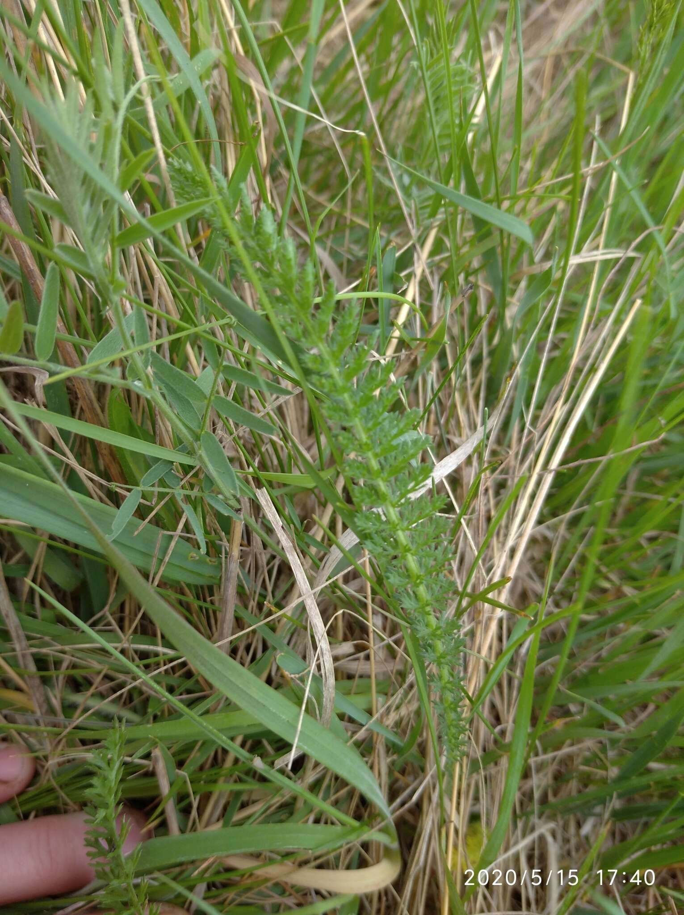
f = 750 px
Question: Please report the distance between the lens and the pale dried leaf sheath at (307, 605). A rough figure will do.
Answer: Its depth is about 23 cm.

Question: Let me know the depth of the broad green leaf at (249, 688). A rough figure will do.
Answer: 21 cm from the camera.

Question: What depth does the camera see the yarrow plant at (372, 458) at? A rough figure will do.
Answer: About 19 cm from the camera.

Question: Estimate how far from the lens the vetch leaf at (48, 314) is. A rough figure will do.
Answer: It's roughly 19 cm from the lens.

